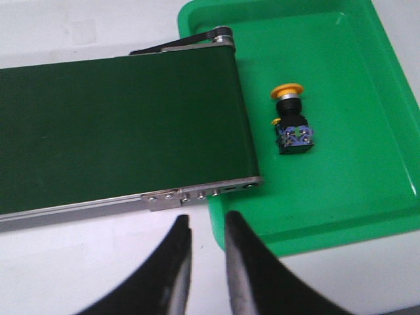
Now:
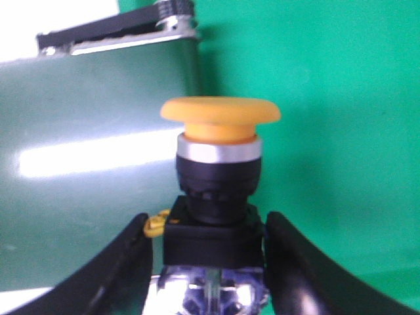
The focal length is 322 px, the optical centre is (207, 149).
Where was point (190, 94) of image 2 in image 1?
[231, 73]
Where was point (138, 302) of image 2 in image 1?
on the gripper
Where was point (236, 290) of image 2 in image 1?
moved
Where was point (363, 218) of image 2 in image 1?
[349, 177]
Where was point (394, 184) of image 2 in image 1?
[365, 153]
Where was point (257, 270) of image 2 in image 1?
on the gripper
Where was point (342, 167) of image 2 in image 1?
[328, 142]
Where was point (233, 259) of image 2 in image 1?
on the gripper
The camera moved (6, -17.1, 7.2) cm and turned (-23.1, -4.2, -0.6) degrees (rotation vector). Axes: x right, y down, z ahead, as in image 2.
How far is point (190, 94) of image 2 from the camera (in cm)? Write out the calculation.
Match in image 1: (231, 73)
Lens distortion: small
Corrected for the turn = (231, 73) rotated by (23.1, 4.2, 0.6) degrees = (265, -89)
Shift in y = -89 - 94 = -183 px
Pixels from centre = -89 - 149 = -238 px
Depth = (focal length * move down - pixels from centre * move ahead) / shift = (322 * (-17.1) - (-238) * 7.2) / (-183) = (-5506.2 - (-1713.6)) / (-183) = -3792.6 / (-183) = 20.7 cm
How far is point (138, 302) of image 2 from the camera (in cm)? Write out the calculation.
Match in image 1: it moves with the camera, so can't triangulate
Depth by eye: about 6.5 cm
